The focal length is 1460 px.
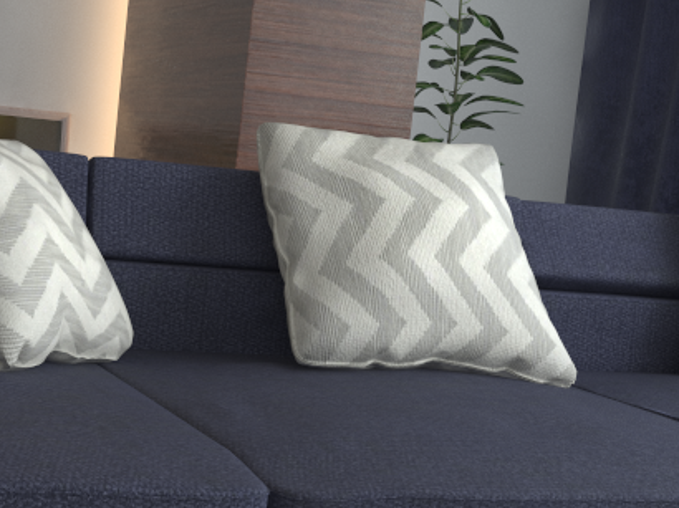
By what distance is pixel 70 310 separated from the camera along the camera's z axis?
203cm

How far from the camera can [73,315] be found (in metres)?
2.04

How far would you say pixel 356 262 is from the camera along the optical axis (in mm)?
2279

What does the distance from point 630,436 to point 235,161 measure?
5.54 ft

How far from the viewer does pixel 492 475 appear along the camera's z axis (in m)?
1.70

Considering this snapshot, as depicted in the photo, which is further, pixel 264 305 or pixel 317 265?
pixel 264 305

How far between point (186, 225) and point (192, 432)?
0.73 m

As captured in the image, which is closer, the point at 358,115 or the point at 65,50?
the point at 358,115

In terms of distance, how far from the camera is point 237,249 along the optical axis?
245 centimetres

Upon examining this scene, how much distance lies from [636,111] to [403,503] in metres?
3.36

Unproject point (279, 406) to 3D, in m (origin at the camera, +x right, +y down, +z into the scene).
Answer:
(-0.08, 0.20, 1.93)

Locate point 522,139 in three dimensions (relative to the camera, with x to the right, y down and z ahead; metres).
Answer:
(0.62, -0.39, 5.03)

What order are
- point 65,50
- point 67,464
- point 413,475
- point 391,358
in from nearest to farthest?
point 67,464 → point 413,475 → point 391,358 → point 65,50

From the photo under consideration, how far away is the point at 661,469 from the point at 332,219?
27.7 inches

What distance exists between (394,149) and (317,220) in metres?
0.23

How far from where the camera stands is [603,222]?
112 inches

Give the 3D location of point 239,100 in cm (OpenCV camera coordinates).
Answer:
(-24, -37, 349)

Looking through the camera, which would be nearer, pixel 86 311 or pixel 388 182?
pixel 86 311

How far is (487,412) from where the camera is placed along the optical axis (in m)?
2.01

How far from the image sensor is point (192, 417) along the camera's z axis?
1843 millimetres

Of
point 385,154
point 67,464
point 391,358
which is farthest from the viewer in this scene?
point 385,154

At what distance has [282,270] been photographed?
92.1 inches

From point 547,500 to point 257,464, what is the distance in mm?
329
